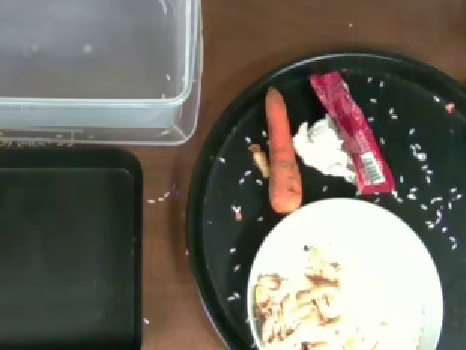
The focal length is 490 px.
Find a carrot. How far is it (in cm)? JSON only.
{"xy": [286, 176], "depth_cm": 45.6}
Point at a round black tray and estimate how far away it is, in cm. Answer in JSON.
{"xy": [399, 87], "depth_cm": 52.5}
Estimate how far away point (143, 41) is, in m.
0.495
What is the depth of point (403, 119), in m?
0.516
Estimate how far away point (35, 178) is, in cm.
45.0
